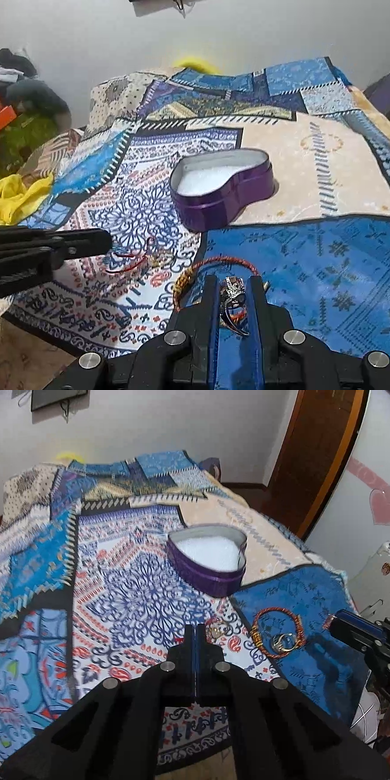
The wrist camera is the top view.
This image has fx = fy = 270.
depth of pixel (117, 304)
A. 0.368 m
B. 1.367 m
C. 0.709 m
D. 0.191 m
D
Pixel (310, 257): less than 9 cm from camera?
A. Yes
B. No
B
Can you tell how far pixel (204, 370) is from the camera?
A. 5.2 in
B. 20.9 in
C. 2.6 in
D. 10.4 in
C
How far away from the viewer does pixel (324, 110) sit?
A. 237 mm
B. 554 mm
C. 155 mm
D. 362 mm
B
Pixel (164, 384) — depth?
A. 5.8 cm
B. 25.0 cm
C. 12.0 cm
A
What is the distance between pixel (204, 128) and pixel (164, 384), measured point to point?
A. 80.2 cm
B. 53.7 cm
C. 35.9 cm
C
